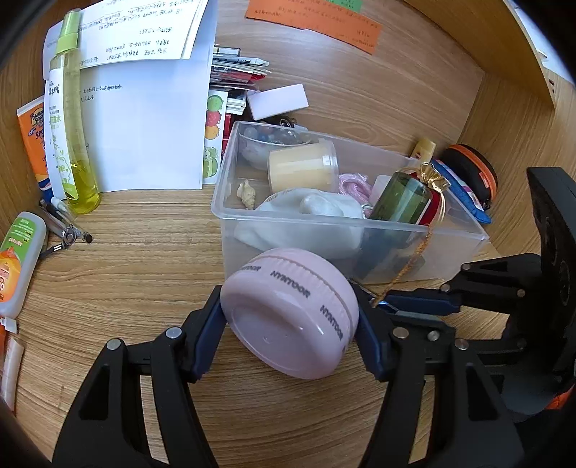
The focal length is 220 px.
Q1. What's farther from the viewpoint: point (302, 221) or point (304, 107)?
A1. point (304, 107)

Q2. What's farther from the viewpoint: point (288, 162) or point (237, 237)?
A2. point (288, 162)

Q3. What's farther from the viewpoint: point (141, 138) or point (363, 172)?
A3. point (363, 172)

